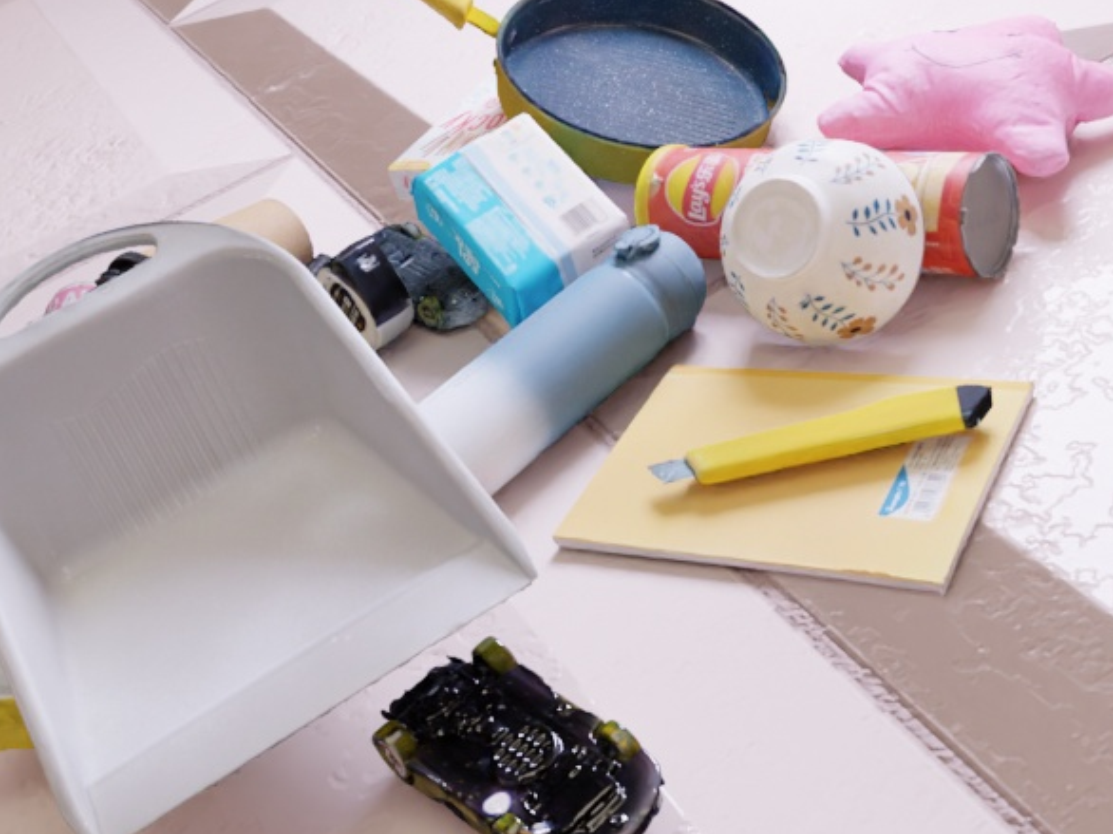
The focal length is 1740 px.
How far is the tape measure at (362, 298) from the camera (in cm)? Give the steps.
Opposite edges: (346, 246), (392, 343)
Real size across the view ≈ 6.8 cm
Apparent size = √((392 - 346)² + (343 - 246)²) = 107 px
Distance = focal length · real size / apparent size = 1740 · 6.8 / 107 = 110.6 cm
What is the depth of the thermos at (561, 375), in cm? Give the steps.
Opposite edges: (452, 452), (691, 253)
Real size across the view ≈ 17.1 cm
Apparent size = √((691 - 452)² + (452 - 253)²) = 311 px
Distance = focal length · real size / apparent size = 1740 · 17.1 / 311 = 95.7 cm
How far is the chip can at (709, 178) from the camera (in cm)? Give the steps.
Opposite edges: (633, 200), (1019, 217)
Real size across the view ≈ 22.2 cm
Apparent size = √((1019 - 633)² + (217 - 200)²) = 386 px
Distance = focal length · real size / apparent size = 1740 · 22.2 / 386 = 100.1 cm
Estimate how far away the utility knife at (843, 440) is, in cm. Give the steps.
Opposite edges: (651, 473), (993, 401)
Real size across the view ≈ 16.9 cm
Apparent size = √((993 - 651)² + (473 - 401)²) = 349 px
Distance = focal length · real size / apparent size = 1740 · 16.9 / 349 = 84.3 cm
